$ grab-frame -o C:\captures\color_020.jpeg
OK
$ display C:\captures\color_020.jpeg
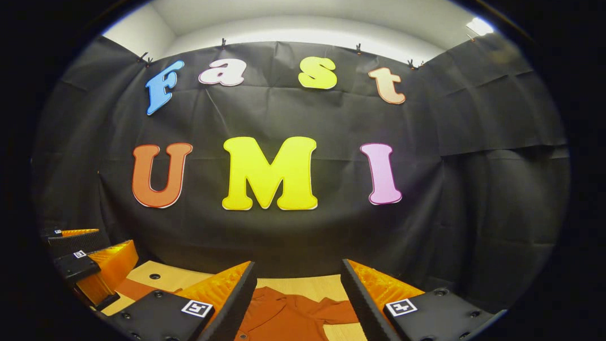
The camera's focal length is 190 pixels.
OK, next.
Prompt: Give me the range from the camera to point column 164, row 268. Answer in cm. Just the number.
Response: 52.7

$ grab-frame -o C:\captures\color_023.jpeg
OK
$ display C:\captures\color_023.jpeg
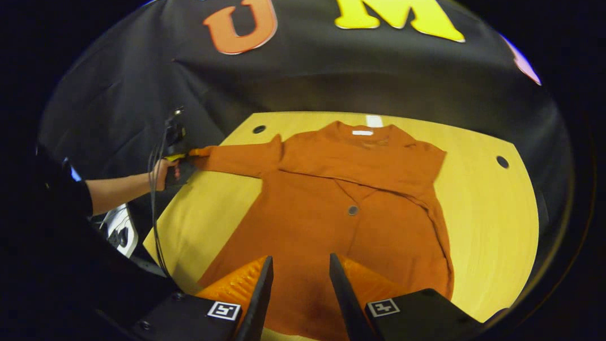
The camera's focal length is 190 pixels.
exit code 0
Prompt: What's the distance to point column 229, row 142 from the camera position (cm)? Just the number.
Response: 65.9

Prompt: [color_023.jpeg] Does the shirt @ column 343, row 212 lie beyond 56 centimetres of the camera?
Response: no

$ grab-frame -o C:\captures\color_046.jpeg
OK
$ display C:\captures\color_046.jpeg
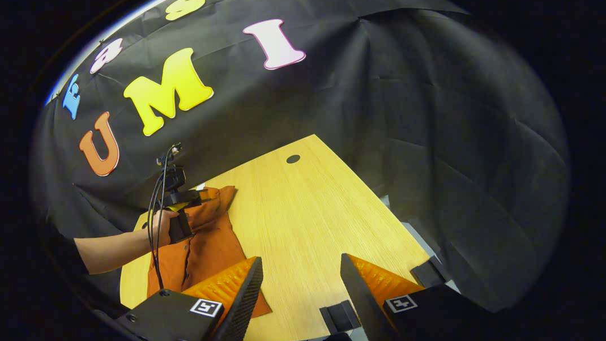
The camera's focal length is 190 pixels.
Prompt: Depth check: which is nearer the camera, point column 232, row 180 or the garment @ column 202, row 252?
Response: garment @ column 202, row 252

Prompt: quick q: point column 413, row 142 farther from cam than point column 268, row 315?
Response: yes

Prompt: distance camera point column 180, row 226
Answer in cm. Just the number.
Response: 33.7

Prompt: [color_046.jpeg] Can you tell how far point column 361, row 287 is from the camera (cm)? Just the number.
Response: 8.9

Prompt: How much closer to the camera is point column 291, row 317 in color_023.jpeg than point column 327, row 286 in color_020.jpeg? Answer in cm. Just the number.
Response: 38.1

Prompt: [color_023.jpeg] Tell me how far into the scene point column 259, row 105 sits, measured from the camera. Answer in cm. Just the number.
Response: 72.3

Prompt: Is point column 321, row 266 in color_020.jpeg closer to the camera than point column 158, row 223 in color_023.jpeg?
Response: no

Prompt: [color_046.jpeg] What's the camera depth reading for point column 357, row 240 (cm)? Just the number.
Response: 34.9

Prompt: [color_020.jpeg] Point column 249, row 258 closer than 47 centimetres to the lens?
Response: no

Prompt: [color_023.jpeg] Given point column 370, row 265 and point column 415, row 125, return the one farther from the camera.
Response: point column 415, row 125

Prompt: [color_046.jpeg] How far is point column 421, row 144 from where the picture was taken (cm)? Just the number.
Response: 70.6

